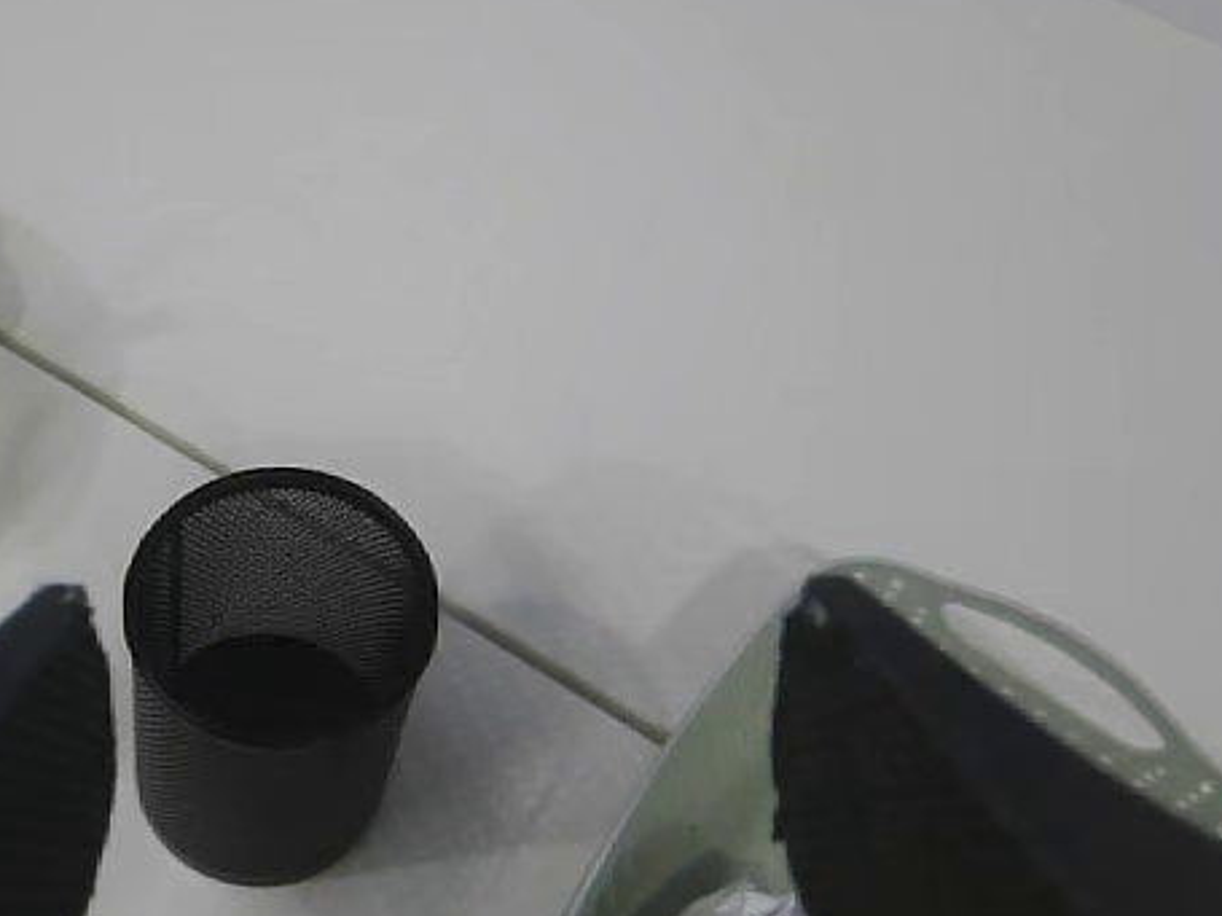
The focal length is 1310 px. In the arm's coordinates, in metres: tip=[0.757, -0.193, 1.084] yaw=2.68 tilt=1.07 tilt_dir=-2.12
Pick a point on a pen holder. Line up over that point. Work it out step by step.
Pen holder: at (280, 670)
Where the gripper would land: below the image
Error right in the image ≈ 0.003 m
Error up in the image ≈ 0.124 m
Image right, in the arm's axes = (cos(yaw), sin(yaw)) = (cos(2.68), sin(2.68)) = (-0.895, 0.445)
Image up, in the arm's axes = (-sin(yaw), cos(yaw)) = (-0.445, -0.895)
Move = error right · image right + error up · image up = 0.003 · (-0.895, 0.445) + 0.124 · (-0.445, -0.895) = (-0.058, -0.110) m
Target = tip + move = (0.757, -0.193) + (-0.058, -0.110) = (0.699, -0.303) m
Length of the move = √((-0.058)² + (-0.110)²) = 0.124 m
Lined up before the move (within 0.02 m)? 0.124 ≥ 0.02, so no
